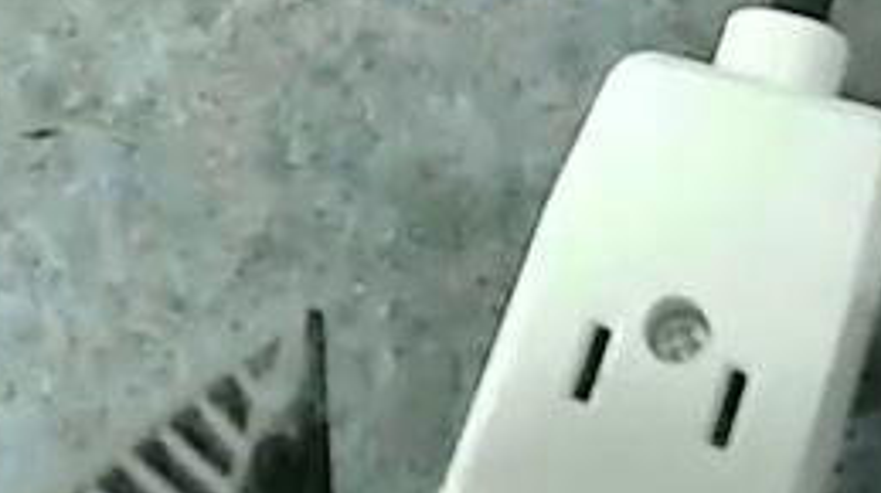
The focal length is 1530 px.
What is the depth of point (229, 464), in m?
0.10
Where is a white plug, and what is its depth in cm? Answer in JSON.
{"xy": [641, 474], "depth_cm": 12.4}
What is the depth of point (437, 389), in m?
0.15
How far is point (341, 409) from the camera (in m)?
0.15
